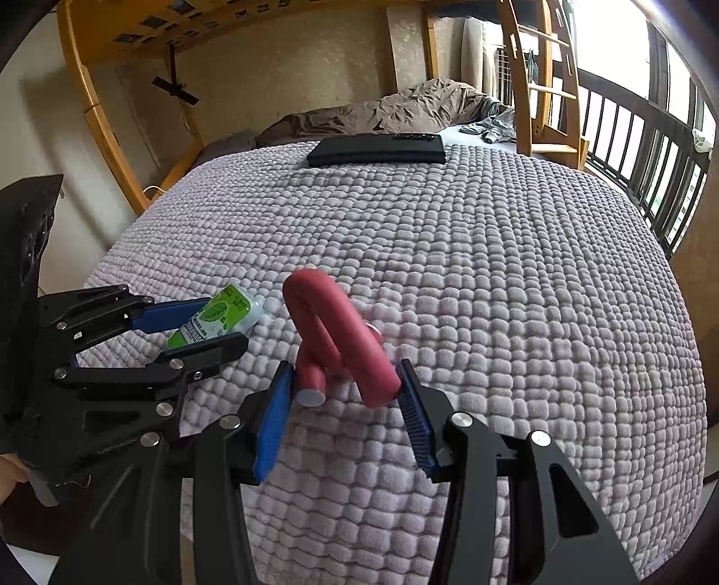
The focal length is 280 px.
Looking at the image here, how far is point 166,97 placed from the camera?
133.6 cm

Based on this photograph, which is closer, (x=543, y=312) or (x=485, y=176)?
(x=543, y=312)

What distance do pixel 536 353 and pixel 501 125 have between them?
1.697 meters

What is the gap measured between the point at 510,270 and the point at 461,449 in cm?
13.8

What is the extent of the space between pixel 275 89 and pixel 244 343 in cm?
234.1

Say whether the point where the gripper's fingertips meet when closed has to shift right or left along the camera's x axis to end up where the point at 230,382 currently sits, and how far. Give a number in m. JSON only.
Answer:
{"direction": "left", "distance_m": 0.068}

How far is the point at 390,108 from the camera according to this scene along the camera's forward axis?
1493 millimetres

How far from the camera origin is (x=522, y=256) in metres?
0.167

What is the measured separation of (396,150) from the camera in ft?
0.882

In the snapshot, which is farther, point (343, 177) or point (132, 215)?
point (132, 215)

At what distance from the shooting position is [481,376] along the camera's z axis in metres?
0.124

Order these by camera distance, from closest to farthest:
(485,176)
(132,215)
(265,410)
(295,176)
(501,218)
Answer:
(265,410) → (501,218) → (485,176) → (295,176) → (132,215)

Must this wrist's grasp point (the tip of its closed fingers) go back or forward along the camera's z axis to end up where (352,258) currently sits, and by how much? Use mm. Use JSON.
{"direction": "forward", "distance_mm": 60}

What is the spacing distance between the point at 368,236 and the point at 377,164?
0.125 m

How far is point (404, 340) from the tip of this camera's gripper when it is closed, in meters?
0.038

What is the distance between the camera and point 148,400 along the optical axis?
9.3 cm

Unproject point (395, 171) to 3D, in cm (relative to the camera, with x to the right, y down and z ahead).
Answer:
(5.1, -13.4, 26.0)

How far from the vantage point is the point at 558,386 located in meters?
0.109

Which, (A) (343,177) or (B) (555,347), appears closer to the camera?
(B) (555,347)

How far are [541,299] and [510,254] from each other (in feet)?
0.138

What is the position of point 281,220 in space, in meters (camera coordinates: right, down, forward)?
(-0.057, -0.073, 0.237)

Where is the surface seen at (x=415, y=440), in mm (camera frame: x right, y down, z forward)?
(23, 44, 79)

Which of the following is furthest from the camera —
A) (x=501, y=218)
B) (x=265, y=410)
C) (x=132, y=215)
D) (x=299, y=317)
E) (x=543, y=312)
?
(x=132, y=215)

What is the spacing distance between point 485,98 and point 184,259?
6.537 ft

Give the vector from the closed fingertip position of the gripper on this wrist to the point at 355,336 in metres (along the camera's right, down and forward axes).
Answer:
(0.002, -0.024, -0.028)

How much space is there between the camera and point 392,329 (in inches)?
5.91

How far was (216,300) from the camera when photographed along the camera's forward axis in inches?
6.25
